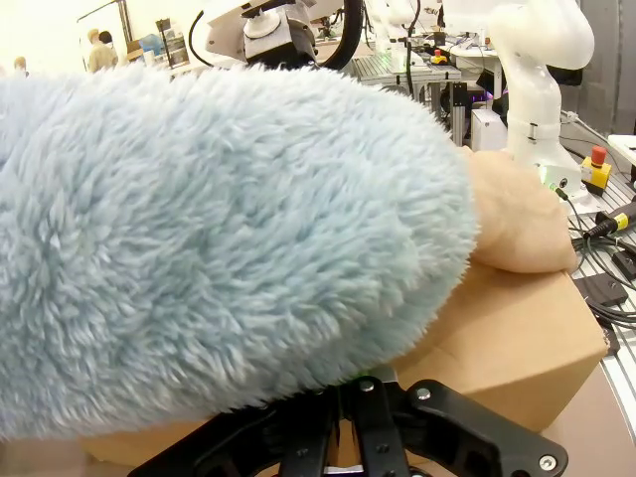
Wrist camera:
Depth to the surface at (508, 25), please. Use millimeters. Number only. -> 484
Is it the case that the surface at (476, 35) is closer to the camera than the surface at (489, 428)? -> no
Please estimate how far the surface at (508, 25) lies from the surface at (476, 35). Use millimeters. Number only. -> 1734
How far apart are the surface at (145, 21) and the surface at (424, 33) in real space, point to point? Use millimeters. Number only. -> 3369
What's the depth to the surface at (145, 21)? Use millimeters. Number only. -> 3327
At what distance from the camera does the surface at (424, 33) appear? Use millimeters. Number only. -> 2072
